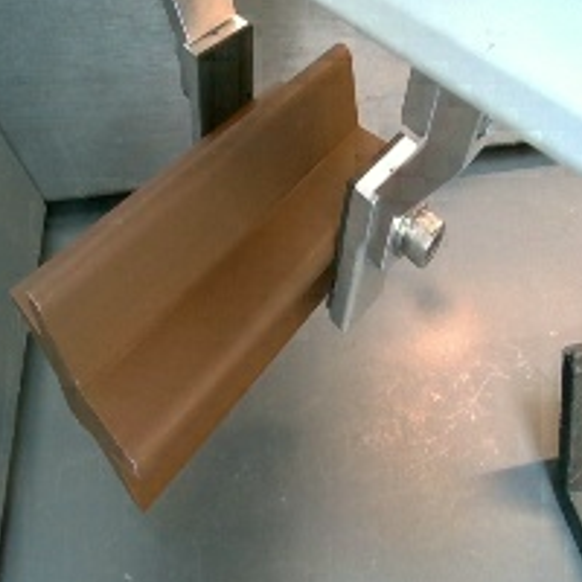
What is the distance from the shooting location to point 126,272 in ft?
0.37

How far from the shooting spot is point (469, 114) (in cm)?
10.7

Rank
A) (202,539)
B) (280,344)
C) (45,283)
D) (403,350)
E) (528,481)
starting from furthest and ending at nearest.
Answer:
(403,350) > (528,481) > (202,539) > (280,344) > (45,283)

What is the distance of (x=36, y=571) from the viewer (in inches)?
5.78

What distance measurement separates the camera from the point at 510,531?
171mm

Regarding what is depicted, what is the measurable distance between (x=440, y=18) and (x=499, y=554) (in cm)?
15.1

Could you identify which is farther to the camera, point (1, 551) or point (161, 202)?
point (1, 551)

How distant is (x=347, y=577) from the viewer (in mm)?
157

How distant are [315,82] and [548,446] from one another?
0.14m

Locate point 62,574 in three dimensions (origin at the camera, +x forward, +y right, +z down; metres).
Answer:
(0.147, -0.079, 0.074)

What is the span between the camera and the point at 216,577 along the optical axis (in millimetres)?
153

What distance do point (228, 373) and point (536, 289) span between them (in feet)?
0.59

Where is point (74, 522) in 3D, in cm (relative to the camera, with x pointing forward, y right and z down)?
(15.7, -7.9, 6.3)

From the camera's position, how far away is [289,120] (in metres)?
0.15

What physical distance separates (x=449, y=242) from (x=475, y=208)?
2.9cm

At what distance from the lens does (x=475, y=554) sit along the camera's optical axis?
0.544 feet

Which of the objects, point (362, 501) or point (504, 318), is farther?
point (504, 318)

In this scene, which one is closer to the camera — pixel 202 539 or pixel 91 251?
pixel 91 251

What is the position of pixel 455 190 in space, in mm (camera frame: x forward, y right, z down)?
(268, 92, -42)

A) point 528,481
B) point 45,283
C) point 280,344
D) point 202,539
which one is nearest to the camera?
point 45,283

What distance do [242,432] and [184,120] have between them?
5.02 inches

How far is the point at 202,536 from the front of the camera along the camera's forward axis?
15.9cm

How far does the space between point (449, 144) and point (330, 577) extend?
0.11 m
